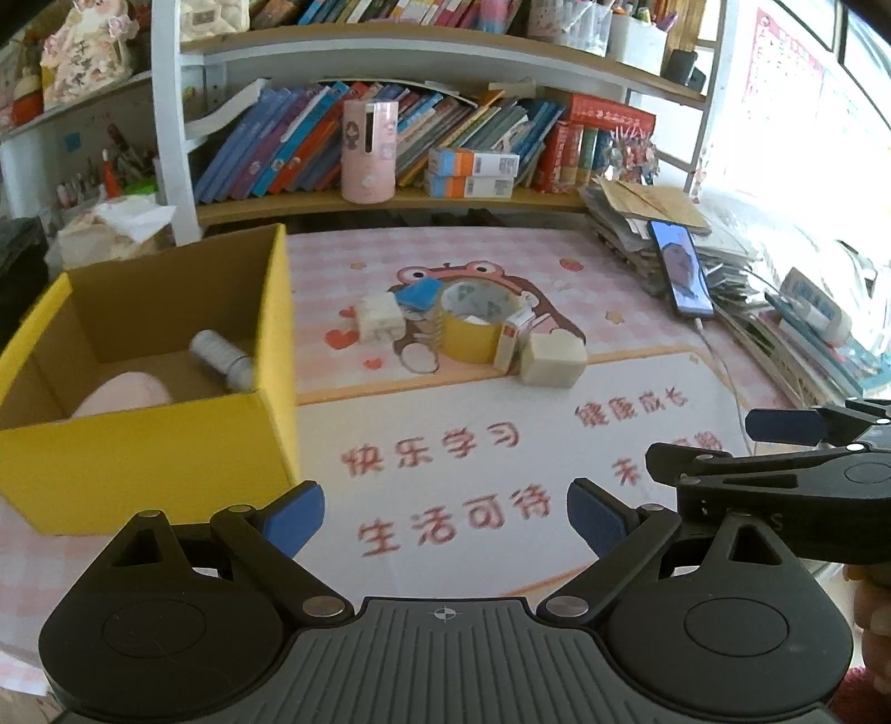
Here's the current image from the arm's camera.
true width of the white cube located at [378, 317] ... 5 centimeters.
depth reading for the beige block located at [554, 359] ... 35 centimeters.
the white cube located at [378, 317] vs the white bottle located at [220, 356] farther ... The white cube.
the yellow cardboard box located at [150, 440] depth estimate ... 17 centimeters.
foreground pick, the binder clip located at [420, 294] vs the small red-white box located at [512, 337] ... The small red-white box.
